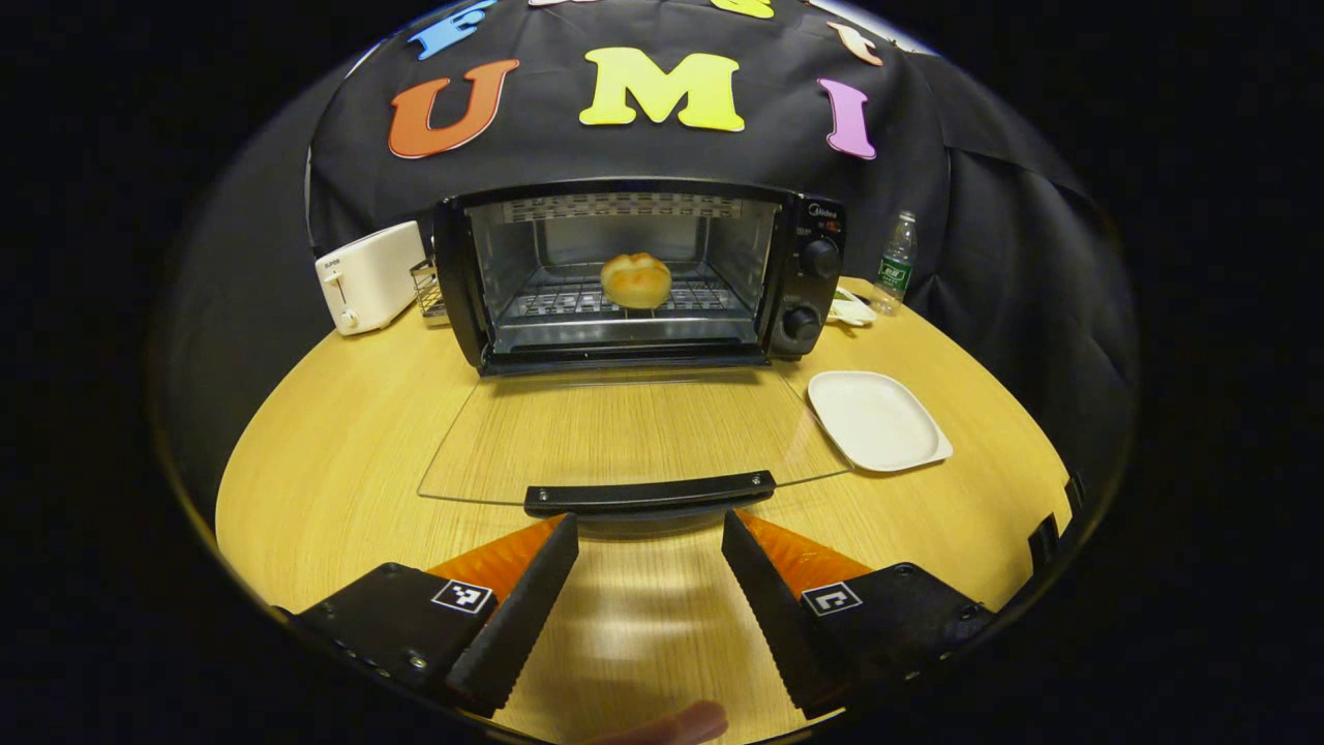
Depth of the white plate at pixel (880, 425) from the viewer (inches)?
Maybe 9 in.
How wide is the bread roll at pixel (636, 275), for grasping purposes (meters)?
I'd put it at 0.06 m.
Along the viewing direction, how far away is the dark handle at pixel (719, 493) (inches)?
I'd estimate 6 in.
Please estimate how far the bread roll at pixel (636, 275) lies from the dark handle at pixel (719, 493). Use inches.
It comes to 8 in.
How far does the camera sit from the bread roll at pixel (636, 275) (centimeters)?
Roughly 26 cm from the viewpoint.
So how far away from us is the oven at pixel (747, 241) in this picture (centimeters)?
Maybe 27 cm.
